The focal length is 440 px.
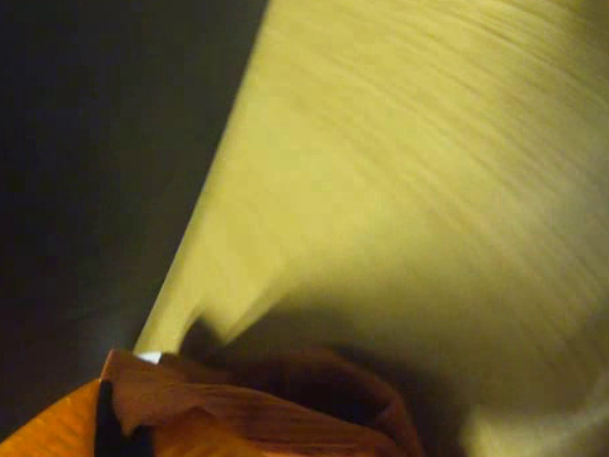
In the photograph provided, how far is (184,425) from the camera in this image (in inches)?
4.21

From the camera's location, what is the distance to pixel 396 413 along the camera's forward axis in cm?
12.8

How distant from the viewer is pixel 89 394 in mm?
114

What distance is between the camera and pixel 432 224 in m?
0.134

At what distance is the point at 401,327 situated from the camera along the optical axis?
5.61 inches

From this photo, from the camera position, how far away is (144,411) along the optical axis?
10.6 cm

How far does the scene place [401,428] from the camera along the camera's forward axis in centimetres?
12.5

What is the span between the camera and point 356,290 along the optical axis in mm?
158

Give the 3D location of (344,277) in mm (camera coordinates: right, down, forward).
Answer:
(16, 21, 162)

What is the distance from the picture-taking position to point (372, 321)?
0.152 meters
